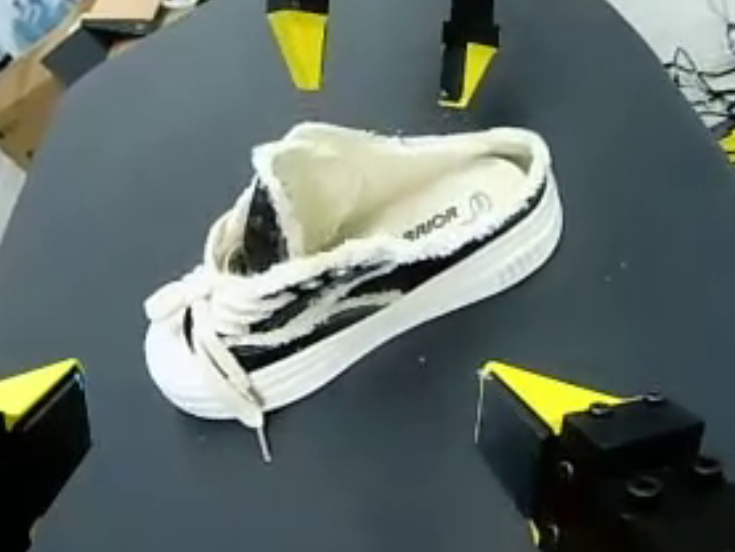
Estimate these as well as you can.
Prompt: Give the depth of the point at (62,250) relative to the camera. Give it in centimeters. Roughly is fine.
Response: 51

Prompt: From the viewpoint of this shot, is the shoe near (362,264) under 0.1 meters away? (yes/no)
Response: No.

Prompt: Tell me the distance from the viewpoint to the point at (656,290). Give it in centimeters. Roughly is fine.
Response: 26

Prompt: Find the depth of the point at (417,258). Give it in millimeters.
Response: 251

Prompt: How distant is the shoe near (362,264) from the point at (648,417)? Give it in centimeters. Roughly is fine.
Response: 17

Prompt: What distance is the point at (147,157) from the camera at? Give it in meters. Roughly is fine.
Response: 0.53

